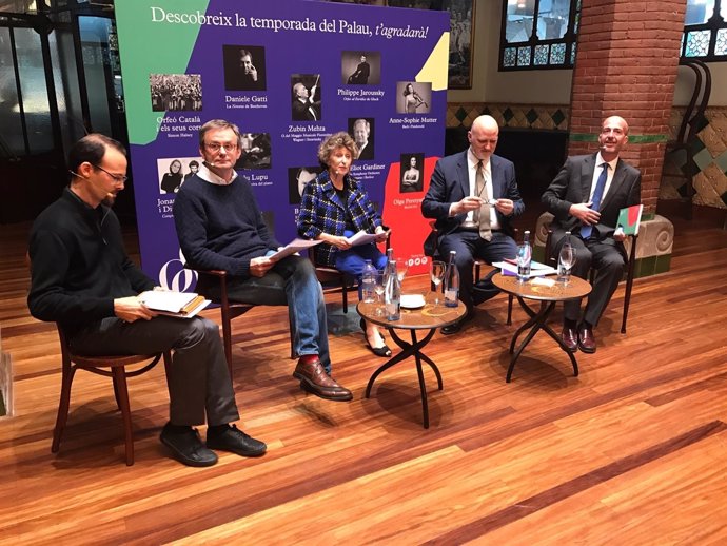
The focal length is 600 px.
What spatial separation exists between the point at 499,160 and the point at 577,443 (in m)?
1.98

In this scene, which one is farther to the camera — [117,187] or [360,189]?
[360,189]

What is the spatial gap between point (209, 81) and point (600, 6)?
3192mm

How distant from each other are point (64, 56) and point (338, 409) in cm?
631

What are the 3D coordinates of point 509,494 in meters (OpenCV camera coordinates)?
(0.57, 0.87, 2.35)

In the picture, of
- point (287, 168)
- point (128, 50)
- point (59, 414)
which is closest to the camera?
point (59, 414)

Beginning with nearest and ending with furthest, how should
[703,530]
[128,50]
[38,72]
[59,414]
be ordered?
[703,530], [59,414], [128,50], [38,72]

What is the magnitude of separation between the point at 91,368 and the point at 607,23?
4.53 meters

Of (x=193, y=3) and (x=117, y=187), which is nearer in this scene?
(x=117, y=187)

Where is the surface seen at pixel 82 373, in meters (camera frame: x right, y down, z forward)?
(-1.56, 0.56, 3.34)

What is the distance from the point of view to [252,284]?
310 cm

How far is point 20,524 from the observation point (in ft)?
7.11

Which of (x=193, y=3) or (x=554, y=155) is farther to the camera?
(x=554, y=155)

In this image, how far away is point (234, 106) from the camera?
3980mm

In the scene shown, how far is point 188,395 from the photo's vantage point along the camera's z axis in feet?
7.97

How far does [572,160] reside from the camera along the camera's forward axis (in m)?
3.98

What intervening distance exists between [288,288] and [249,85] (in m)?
1.65

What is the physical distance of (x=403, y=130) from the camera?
185 inches

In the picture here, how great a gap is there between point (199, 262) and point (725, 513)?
8.08ft

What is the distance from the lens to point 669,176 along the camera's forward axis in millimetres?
7969

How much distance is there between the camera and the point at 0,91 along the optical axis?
23.6ft

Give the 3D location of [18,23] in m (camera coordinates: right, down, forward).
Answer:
(-3.99, -2.88, 6.95)

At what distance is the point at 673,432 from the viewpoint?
9.14 ft
